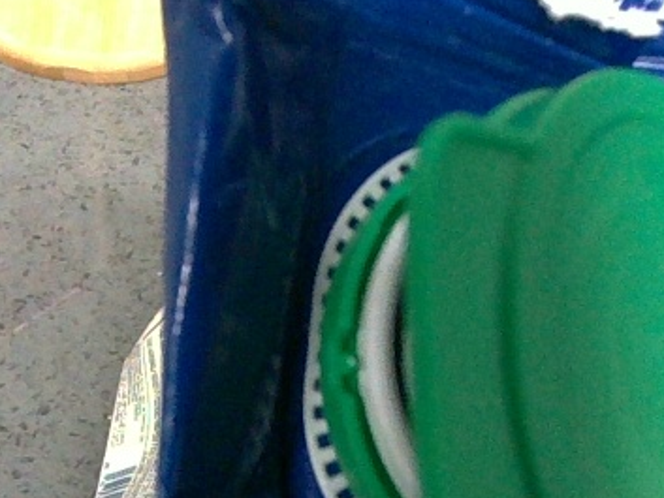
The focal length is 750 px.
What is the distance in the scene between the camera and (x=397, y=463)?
60 millimetres

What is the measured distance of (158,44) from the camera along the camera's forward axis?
0.894 feet

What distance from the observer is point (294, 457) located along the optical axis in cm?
6.7

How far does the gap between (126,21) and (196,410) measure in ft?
0.79

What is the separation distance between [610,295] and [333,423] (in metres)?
0.03

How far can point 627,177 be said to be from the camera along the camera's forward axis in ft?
0.21

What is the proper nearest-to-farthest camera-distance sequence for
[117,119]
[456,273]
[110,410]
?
1. [456,273]
2. [110,410]
3. [117,119]

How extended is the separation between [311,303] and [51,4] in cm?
23.8

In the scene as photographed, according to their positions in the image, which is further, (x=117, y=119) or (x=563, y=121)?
(x=117, y=119)

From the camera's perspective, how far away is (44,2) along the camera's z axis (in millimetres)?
266

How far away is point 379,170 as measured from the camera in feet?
0.24

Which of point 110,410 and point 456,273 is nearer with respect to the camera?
point 456,273

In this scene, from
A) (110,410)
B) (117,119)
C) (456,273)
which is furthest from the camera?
(117,119)

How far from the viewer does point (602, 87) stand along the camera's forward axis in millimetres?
65

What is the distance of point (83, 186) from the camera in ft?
0.81

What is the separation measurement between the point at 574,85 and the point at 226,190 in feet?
0.10

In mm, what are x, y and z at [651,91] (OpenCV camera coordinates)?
(29, -14, 67)

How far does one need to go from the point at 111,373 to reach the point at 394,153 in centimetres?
17.0

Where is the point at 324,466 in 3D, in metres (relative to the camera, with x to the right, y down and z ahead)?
(-0.001, 0.019, 0.065)

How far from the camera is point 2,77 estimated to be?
26.0 cm

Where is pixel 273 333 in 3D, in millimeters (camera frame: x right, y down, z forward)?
(-5, 8, 67)

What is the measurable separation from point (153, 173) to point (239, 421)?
0.20 meters

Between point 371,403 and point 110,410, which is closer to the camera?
point 371,403
